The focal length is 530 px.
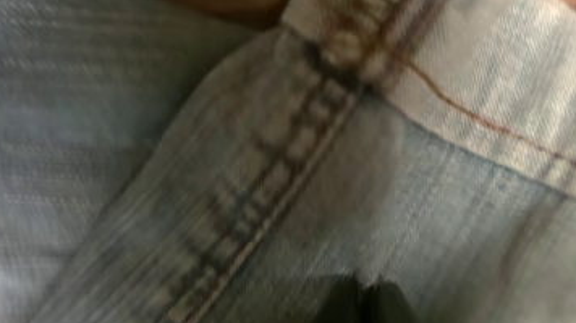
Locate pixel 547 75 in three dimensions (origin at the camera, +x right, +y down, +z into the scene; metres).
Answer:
(0.056, -0.019, 0.106)

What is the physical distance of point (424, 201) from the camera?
0.364 feet

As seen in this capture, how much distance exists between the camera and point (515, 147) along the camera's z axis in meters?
0.108

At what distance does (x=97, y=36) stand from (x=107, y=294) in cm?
5.3

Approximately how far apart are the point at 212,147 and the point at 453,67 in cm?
5.2

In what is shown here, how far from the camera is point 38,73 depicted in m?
0.109

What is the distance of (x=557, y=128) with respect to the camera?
0.353ft

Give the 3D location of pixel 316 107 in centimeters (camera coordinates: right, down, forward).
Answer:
(0.6, -1.1, 10.7)

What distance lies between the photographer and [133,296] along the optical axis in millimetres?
116

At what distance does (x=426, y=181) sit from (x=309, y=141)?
0.087 feet

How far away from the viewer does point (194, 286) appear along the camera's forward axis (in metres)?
0.114

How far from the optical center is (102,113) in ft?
0.364

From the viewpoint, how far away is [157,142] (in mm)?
114

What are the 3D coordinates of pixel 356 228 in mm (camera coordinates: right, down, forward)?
(15, 14, 112)

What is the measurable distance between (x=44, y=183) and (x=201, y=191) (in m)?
0.032

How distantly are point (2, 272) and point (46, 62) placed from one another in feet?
0.146

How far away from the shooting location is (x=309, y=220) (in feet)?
0.365

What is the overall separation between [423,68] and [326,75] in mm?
20
